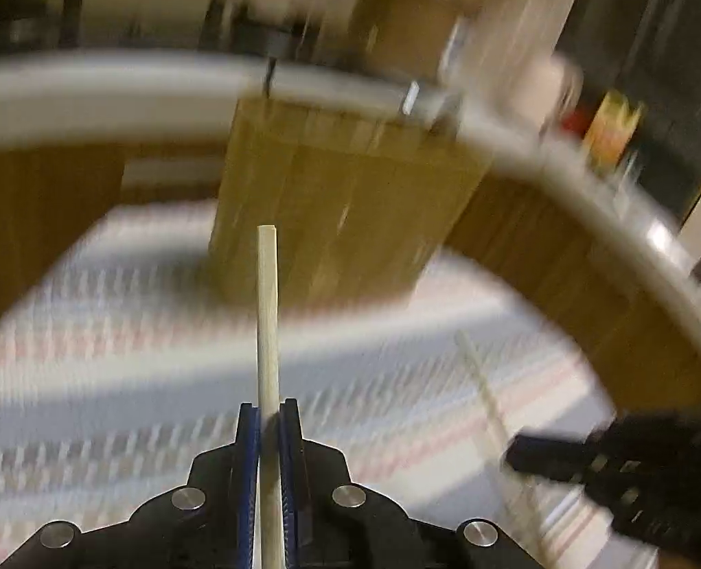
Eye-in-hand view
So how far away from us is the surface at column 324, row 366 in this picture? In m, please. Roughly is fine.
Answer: Around 0.29 m.
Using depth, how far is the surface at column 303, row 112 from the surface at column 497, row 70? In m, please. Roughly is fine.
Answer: Around 1.19 m.
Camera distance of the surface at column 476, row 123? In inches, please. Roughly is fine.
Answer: Around 28 in.
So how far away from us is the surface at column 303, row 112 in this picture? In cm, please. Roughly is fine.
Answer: Around 26 cm.
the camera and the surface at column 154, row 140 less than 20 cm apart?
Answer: No.
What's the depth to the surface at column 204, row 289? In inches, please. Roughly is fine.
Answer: Around 12 in.
